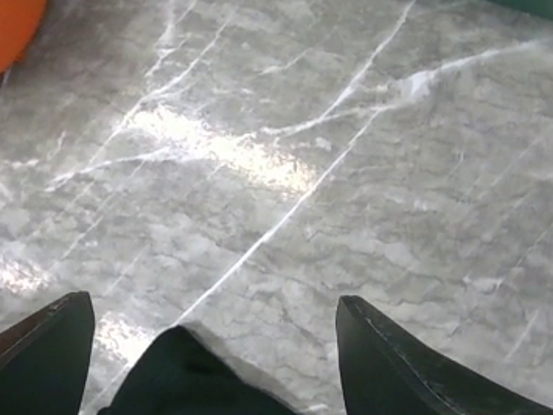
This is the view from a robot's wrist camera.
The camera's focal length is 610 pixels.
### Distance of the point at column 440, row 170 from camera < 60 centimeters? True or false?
True.

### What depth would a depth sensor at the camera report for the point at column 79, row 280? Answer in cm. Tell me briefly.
Depth: 34.3 centimeters.

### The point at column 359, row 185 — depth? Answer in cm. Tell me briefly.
Around 31.5 centimeters.

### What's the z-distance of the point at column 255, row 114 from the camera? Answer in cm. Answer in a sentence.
It's 33.1 centimeters away.

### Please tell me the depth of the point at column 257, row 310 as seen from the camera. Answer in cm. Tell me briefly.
About 32.0 centimeters.

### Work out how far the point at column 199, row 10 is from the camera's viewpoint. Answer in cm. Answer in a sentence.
I'd say 34.4 centimeters.

